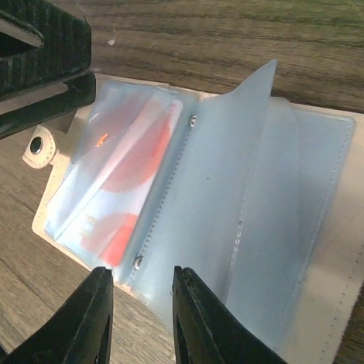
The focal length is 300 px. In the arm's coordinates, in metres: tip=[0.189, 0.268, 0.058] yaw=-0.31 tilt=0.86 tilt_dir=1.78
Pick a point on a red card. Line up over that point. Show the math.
Red card: at (125, 167)
Spot straight below the gripper: (191, 281)
Offset right in the picture: about -0.031 m
Offset up in the picture: about 0.055 m
Picture right, in the arm's axes = (cos(yaw), sin(yaw)) = (cos(-0.31), sin(-0.31)) = (0.952, -0.305)
Picture up, in the arm's axes = (-sin(yaw), cos(yaw)) = (0.305, 0.952)
Move = offset right * picture right + offset up * picture up = -0.031 * (0.952, -0.305) + 0.055 * (0.305, 0.952) = (-0.013, 0.062) m
New position = tip + move = (0.189, 0.268) + (-0.013, 0.062) = (0.176, 0.330) m
Length of the move = sqrt((-0.013)^2 + 0.062^2) = 0.063 m
Lined up already (within 0.02 m)? 0.063 >= 0.02, so no
